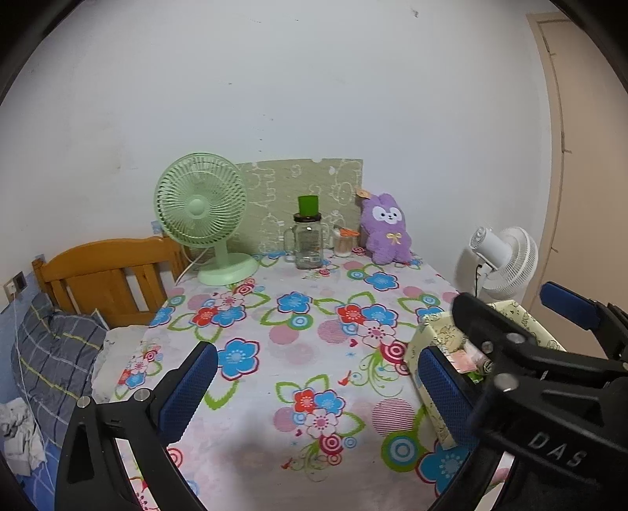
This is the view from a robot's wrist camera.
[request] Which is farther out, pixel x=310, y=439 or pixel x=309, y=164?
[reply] pixel x=309, y=164
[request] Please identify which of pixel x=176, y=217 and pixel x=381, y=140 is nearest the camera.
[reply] pixel x=176, y=217
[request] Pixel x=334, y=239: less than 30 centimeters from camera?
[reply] no
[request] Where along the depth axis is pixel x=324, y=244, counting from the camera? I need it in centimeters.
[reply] 76 centimeters
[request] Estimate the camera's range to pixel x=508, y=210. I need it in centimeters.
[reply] 80 centimeters
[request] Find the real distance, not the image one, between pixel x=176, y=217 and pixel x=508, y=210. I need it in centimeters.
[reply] 122 centimeters
